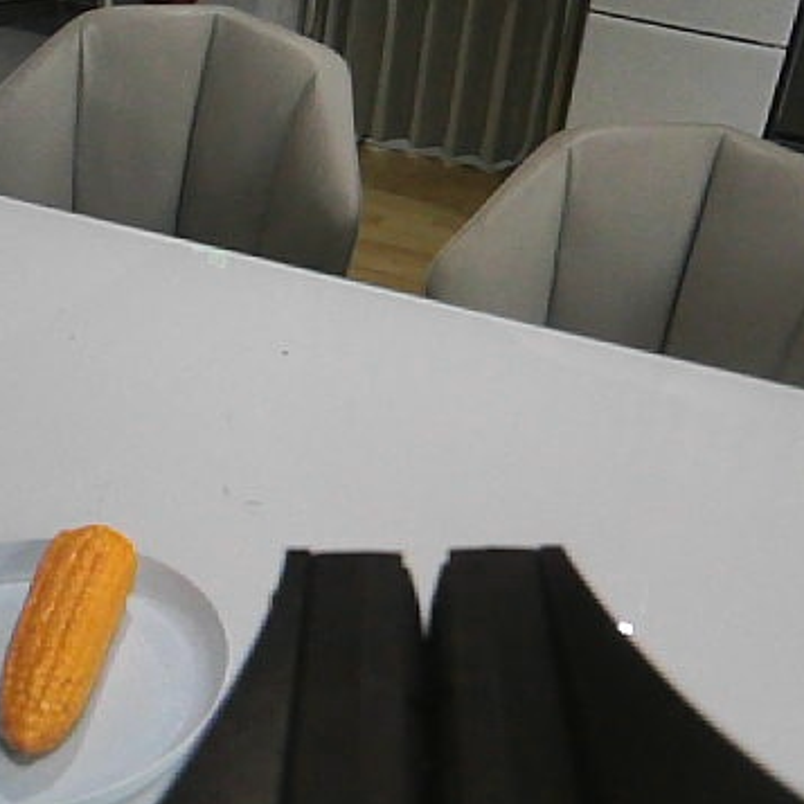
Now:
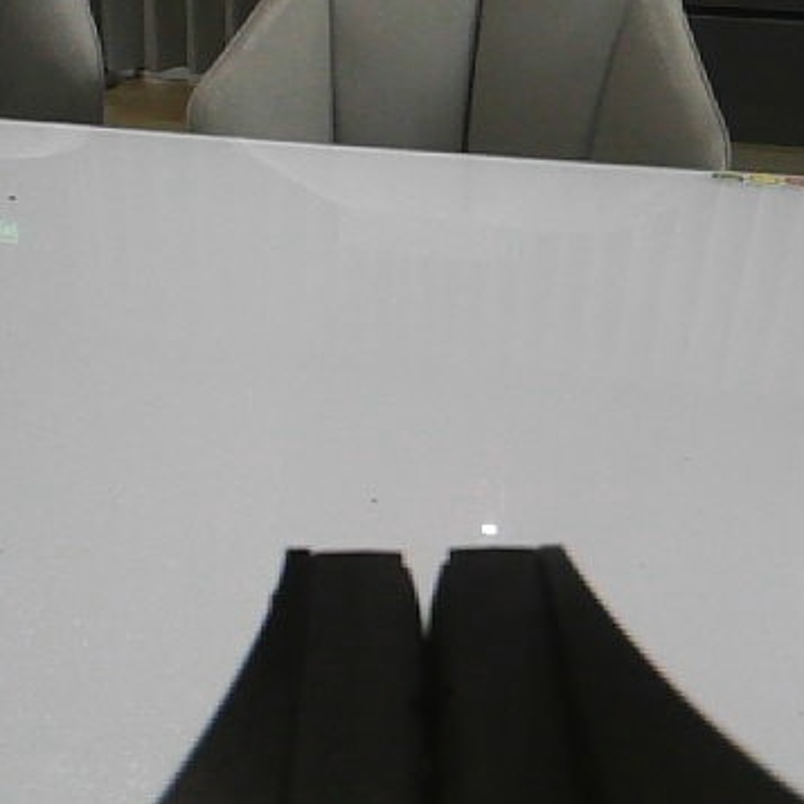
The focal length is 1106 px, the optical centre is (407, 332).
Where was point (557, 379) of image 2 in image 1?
[725, 624]
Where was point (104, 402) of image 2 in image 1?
hidden
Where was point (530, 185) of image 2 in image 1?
[724, 402]
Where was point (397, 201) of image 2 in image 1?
[603, 403]
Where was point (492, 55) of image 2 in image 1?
[706, 255]
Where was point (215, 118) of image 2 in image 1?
[451, 280]
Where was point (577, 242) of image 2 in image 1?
[760, 474]
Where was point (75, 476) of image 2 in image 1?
hidden
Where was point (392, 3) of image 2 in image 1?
[622, 197]
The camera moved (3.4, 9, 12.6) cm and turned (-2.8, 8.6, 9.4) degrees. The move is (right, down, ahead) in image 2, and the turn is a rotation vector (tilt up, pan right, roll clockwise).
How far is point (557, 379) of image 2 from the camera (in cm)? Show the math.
Match in image 1: (725, 624)
Lens distortion: small
Corrected for the turn = (725, 624) rotated by (2.8, -8.6, -9.4) degrees = (586, 518)
Disparity in y = 518 − 379 = 139 px
Pixels from centre = 518 − 332 = 186 px
Depth = (focal length × move down − pixels from centre × move ahead) / disparity = (1106 × 9 − 186 × 12.6) / 139 = (9954 − 2343.6) / 139 = 7610.4 / 139 = 54.8 cm
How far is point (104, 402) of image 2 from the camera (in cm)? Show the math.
Match in image 1: hidden, so can't triangulate
Depth ≈ 50.8 cm
